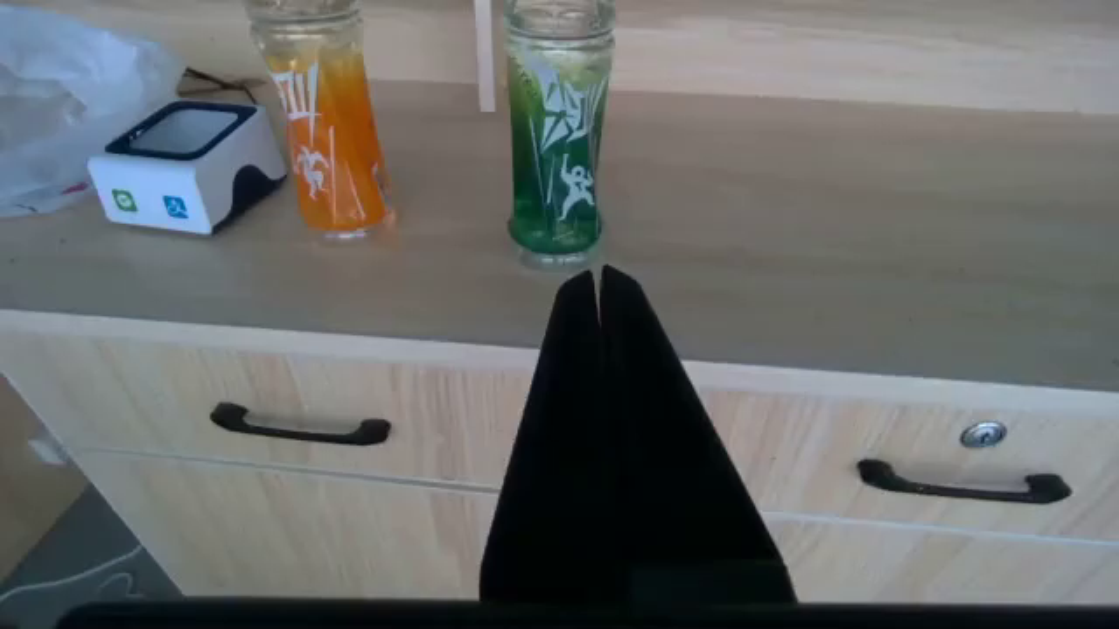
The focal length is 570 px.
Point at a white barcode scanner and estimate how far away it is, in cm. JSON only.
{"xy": [193, 166], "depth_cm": 41.5}
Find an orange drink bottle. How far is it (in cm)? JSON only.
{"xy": [305, 28], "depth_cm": 34.2}
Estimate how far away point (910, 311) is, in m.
0.410
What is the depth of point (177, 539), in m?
0.513
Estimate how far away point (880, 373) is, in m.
0.365
